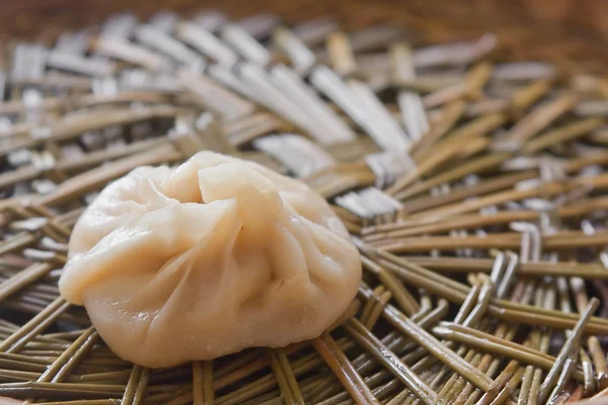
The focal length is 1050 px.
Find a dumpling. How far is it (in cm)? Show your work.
Pixel: (209, 261)
Edges: (65, 267), (359, 257)
Span in the image = sqrt((359 - 65)^2 + (267 - 257)^2) = 294 px
Physical span: about 5.3 cm
Distance from the camera = focal length * physical span / span in the image = 1050 * 5.3 / 294 = 18.9 cm
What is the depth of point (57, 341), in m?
0.191
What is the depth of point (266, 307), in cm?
18.9
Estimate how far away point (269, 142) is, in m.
0.249
